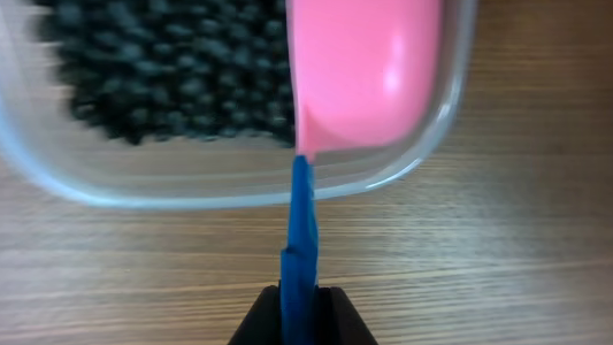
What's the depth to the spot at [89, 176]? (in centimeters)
I'd say 20.8 centimeters.
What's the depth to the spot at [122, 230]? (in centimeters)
I'd say 22.4 centimeters.
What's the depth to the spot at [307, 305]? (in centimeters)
I'd say 7.4 centimeters.
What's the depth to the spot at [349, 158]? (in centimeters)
I'd say 21.6 centimeters.
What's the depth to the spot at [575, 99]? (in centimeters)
I'd say 21.3 centimeters.
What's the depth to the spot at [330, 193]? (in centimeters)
I'd say 22.5 centimeters.
